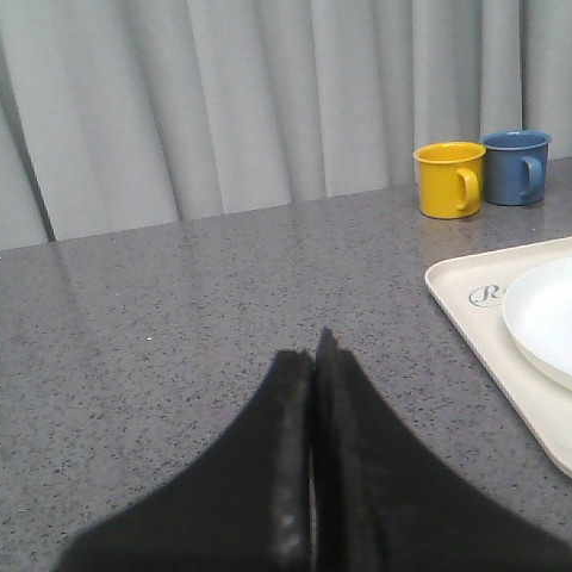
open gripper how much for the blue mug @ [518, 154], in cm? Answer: Around 6.3 centimetres.
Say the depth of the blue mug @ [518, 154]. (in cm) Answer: Around 62.5 centimetres.
